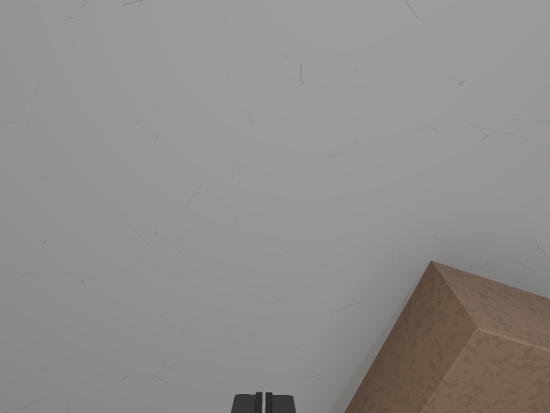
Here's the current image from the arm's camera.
Depth reading at the spot at <438, 22> (inches)? Leave out the unit.
6.2
Tell me how far into the scene the spot at <534, 267> sits, measured from the camera. Answer in inches. Leave out the unit.
7.8
How big is the depth gap between the spot at <134, 344> and the spot at <345, 67> (inches)? Leave out the unit.
2.2
